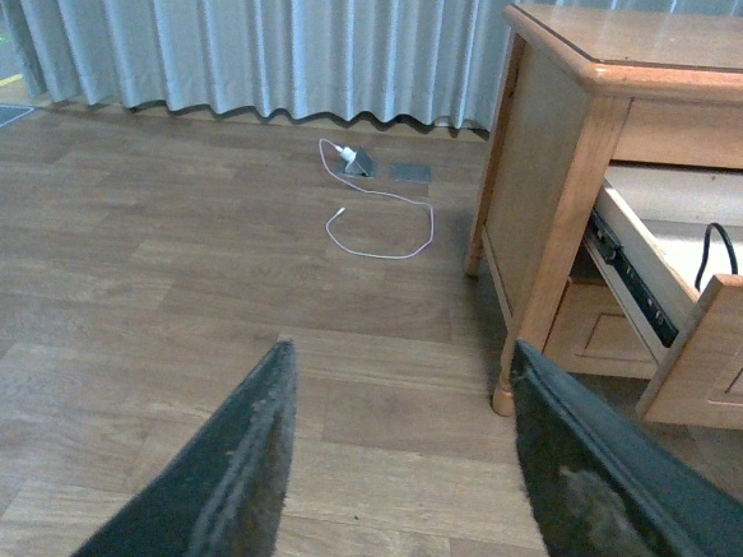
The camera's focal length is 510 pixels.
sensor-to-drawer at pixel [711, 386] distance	0.388 m
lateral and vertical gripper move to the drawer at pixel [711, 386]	0.274 m to the right, 0.209 m down
